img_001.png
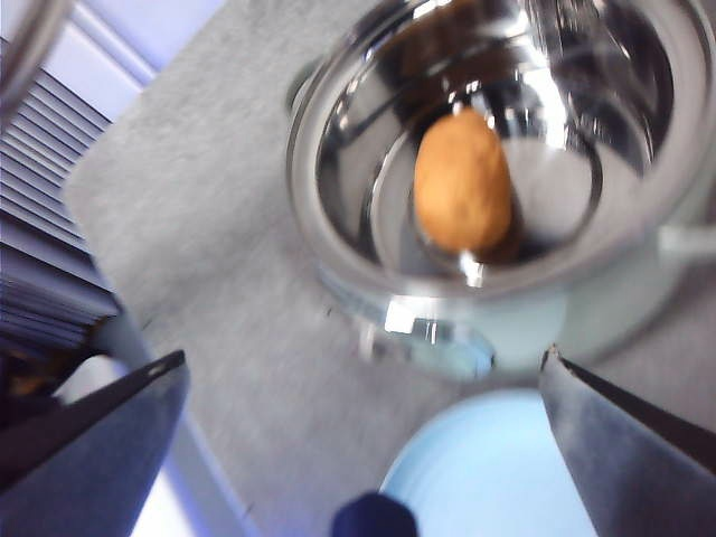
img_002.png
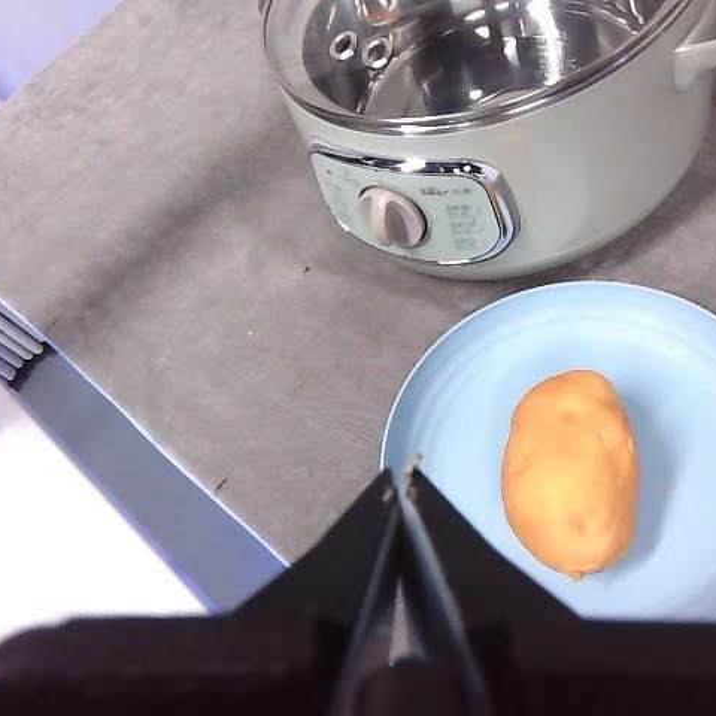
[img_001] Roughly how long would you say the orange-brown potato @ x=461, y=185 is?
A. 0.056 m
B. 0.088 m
B. 0.088 m
